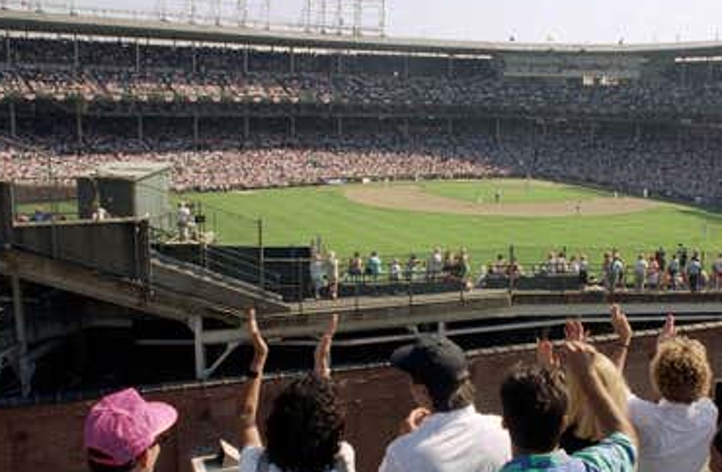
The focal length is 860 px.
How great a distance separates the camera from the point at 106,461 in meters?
2.99

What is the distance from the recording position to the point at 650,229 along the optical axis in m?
41.1

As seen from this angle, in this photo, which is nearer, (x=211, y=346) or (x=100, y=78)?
(x=211, y=346)

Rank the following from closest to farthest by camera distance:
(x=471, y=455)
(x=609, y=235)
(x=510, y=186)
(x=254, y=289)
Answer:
(x=471, y=455) → (x=254, y=289) → (x=609, y=235) → (x=510, y=186)

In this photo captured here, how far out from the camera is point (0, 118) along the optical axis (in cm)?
6120

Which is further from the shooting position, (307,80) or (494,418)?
(307,80)

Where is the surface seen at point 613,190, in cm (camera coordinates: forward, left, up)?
(5663, -1709, 312)

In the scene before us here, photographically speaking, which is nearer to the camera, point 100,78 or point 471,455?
point 471,455

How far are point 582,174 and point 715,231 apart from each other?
78.9ft

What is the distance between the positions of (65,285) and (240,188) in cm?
3966

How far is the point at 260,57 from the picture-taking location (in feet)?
246

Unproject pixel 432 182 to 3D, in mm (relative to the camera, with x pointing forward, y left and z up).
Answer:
(61278, -5159, 3839)

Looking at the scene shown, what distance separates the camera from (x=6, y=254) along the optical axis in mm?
16002

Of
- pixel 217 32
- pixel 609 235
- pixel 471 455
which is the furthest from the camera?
pixel 217 32

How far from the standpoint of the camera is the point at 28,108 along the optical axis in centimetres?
6104

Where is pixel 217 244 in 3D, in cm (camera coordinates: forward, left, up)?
(1807, 293, -19)

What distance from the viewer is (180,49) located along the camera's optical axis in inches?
2822

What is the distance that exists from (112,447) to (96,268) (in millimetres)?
14139

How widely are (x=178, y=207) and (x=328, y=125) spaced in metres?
53.0

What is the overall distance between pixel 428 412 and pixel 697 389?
135 cm

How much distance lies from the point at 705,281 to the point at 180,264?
49.3 ft

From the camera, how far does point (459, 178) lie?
63.6 meters

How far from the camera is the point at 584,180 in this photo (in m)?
61.8
